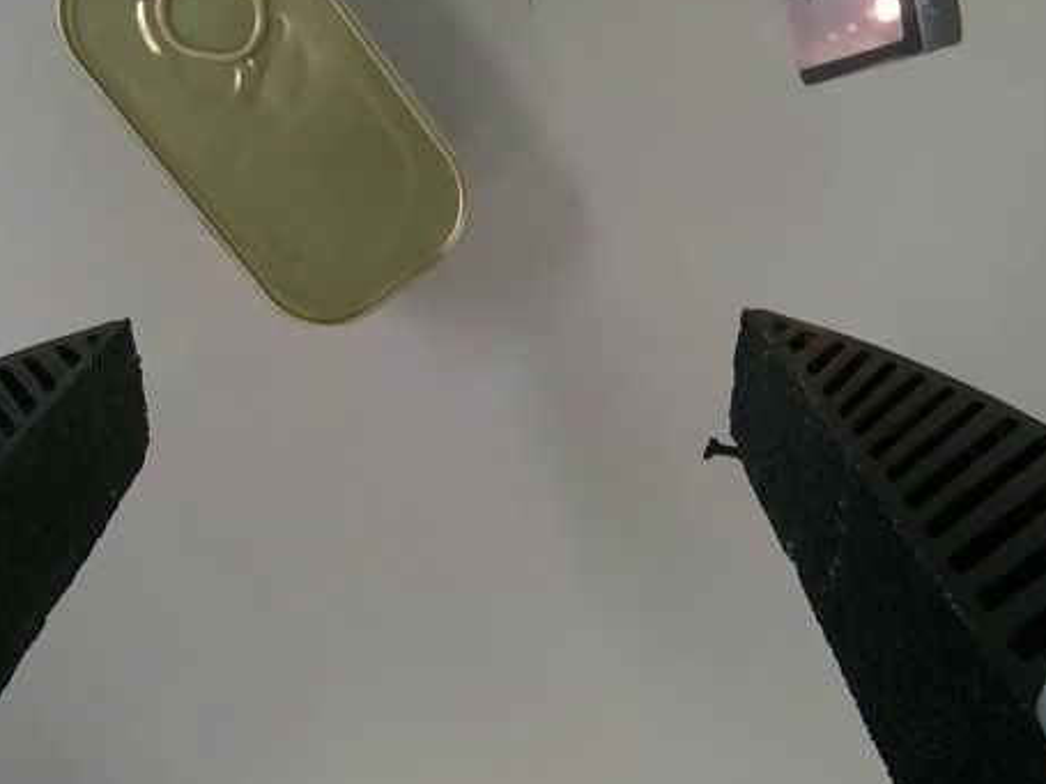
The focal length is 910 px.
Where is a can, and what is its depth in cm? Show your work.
Position in the image: (203, 21)
Endpoints: (167, 171), (360, 26)
Span in pixels = √((360 − 167)² + (171 − 26)²) = 241 px
Physical span ≈ 5.5 cm
Depth = focal length × physical span / span in pixels = 910 × 5.5 / 241 = 20.8 cm
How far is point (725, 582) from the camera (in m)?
0.299
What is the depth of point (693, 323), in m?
0.279
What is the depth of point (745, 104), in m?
0.266
